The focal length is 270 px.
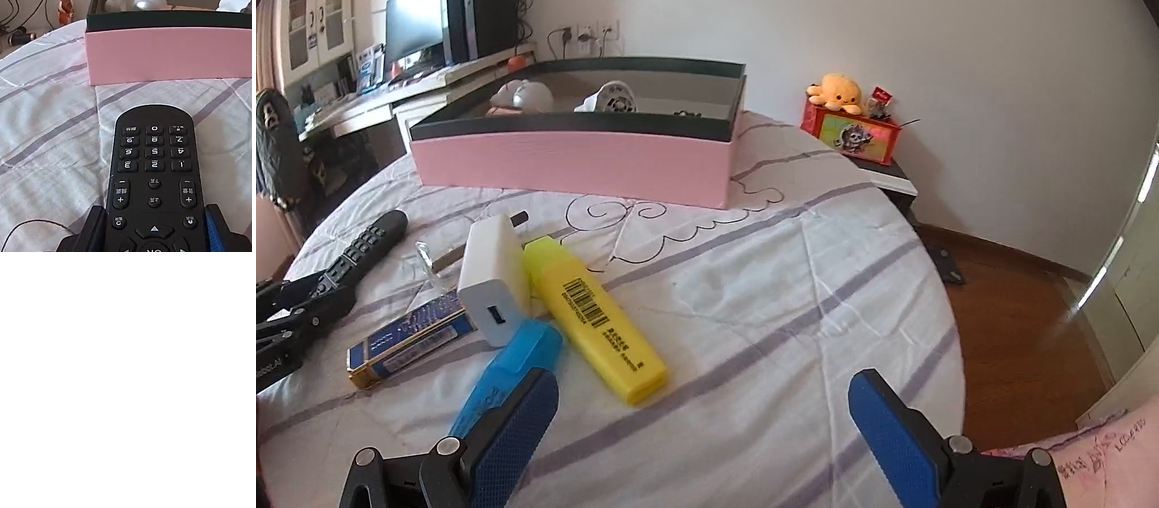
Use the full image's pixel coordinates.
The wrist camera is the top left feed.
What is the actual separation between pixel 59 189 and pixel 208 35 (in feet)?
0.525

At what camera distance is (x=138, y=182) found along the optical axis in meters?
0.121

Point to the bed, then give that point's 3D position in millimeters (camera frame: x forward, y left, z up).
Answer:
[26,135], at (170, 65, -5)

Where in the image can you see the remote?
(154, 206)

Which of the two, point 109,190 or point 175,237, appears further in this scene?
point 109,190

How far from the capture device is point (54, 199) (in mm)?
130

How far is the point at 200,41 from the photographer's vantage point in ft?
0.675

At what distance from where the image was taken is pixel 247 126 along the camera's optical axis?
0.169 metres

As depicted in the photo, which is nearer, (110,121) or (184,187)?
(184,187)

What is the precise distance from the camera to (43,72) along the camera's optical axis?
0.244 metres

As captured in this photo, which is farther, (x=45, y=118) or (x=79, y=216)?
(x=45, y=118)

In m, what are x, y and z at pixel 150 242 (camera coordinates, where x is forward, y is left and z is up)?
(0.096, -0.009, -0.044)

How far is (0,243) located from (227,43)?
21.2 centimetres

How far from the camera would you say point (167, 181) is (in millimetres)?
120

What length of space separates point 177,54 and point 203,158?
0.099 meters

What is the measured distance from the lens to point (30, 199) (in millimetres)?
130

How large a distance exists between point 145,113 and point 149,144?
0.027 m

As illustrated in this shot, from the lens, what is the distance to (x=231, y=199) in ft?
0.405

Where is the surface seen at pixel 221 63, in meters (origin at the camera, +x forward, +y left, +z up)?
(0.217, -0.080, 0.054)
